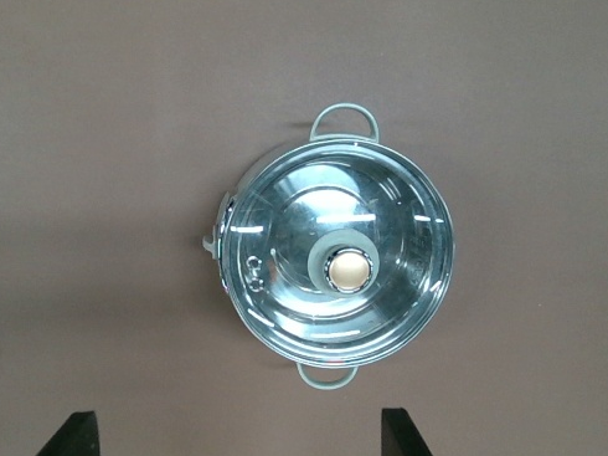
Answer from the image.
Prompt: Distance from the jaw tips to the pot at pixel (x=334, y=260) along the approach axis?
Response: Approximately 29.0 cm.

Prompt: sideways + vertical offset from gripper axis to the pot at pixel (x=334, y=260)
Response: 7.2 cm right and 1.0 cm up to line up with the pot at pixel (x=334, y=260).

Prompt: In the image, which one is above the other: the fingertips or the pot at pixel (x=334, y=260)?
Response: In the image, the pot at pixel (x=334, y=260) is above the fingertips.

